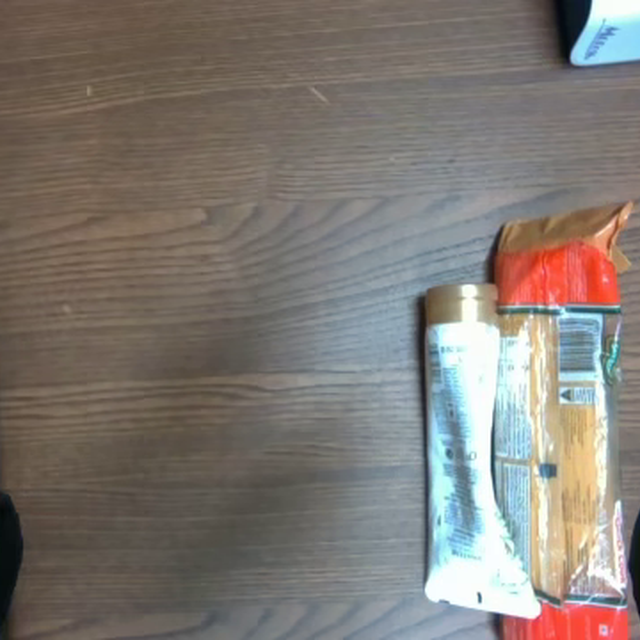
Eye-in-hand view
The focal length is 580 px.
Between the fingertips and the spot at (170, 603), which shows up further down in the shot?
the spot at (170, 603)

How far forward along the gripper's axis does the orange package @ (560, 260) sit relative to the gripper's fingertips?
approximately 27.9 centimeters

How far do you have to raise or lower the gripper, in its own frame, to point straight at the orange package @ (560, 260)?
down: 5.5 centimeters

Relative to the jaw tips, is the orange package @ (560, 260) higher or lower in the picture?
higher

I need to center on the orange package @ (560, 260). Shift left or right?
right

